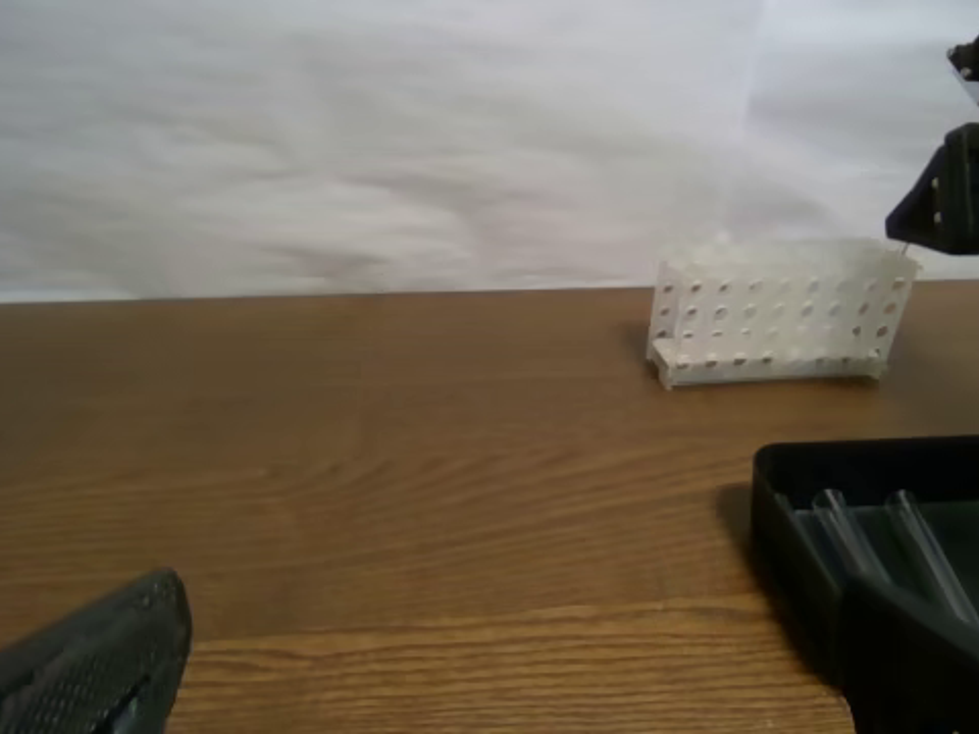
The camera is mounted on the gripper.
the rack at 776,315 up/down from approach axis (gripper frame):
4.1 inches down.
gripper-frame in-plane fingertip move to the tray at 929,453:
8.7 inches to the right; 5.2 inches down.
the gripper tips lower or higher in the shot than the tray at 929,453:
Lower.
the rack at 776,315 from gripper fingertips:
17.1 inches.
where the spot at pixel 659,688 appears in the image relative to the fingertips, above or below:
Below.
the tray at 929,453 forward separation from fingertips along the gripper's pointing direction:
9.9 inches.
